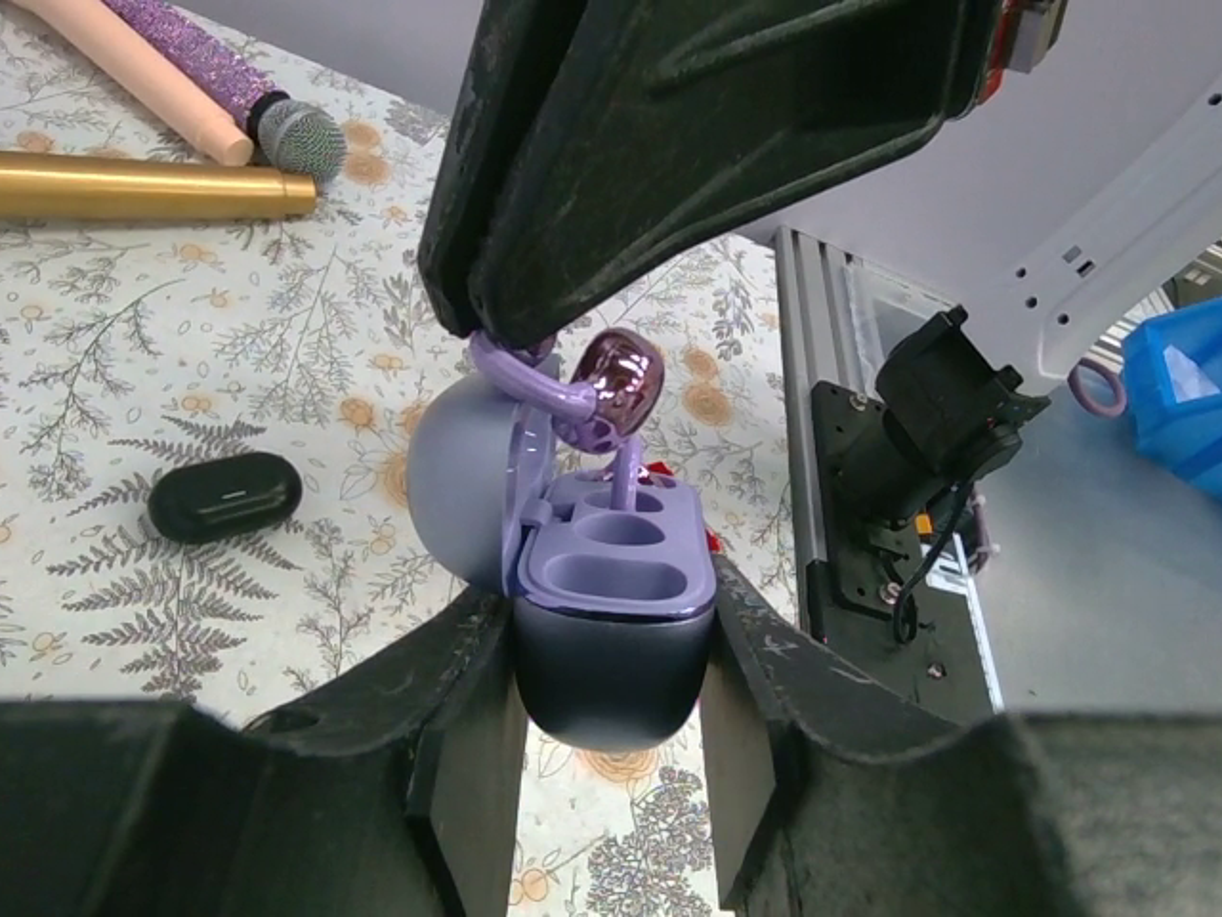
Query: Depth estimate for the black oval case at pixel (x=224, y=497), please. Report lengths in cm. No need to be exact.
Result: Approximately 38 centimeters.
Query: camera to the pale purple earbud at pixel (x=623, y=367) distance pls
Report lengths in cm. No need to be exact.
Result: About 13 centimeters.
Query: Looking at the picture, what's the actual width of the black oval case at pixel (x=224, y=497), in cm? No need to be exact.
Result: Approximately 4 centimeters.
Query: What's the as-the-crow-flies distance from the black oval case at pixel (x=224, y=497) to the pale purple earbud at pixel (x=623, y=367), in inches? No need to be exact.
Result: approx 12 inches
